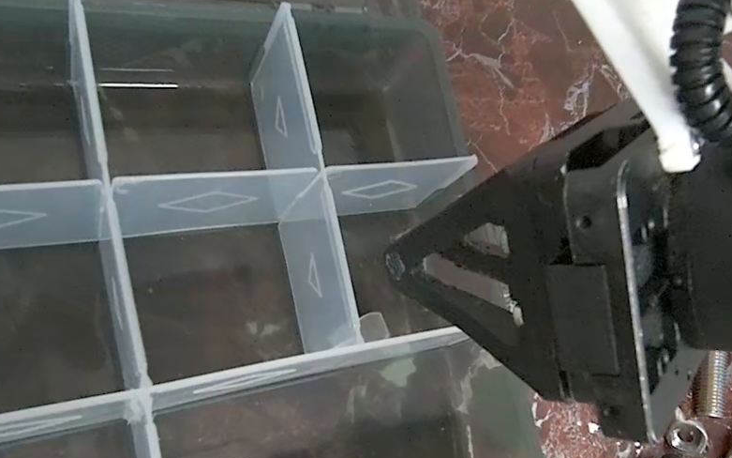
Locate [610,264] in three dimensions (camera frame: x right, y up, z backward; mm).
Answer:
(57, -8, -145)

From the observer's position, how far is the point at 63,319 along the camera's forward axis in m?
0.237

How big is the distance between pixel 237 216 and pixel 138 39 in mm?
71

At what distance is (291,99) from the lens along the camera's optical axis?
0.837ft

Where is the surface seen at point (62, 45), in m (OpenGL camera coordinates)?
(-0.111, 0.060, -0.246)

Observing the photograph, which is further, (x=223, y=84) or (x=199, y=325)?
(x=223, y=84)

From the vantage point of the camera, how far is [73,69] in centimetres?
24.2

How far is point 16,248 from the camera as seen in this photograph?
0.238 m

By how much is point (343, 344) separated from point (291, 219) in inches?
2.36

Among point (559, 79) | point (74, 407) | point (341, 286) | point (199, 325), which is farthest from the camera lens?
point (559, 79)

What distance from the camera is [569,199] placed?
0.485 feet

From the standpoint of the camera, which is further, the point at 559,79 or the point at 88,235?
the point at 559,79

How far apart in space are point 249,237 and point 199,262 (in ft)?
0.079

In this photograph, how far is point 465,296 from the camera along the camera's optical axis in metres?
0.207

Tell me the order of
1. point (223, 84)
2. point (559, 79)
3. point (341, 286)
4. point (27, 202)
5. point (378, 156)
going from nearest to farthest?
point (27, 202) < point (341, 286) < point (223, 84) < point (378, 156) < point (559, 79)

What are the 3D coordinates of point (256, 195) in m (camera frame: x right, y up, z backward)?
(-0.041, 0.010, -0.244)

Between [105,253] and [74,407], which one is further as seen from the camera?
[105,253]

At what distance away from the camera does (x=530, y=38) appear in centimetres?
39.5

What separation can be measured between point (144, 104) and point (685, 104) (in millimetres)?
215

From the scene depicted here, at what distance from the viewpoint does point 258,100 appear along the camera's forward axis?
29.0cm

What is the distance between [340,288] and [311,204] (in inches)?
1.40

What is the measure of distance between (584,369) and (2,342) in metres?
0.198

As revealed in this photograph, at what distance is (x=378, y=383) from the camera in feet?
0.923
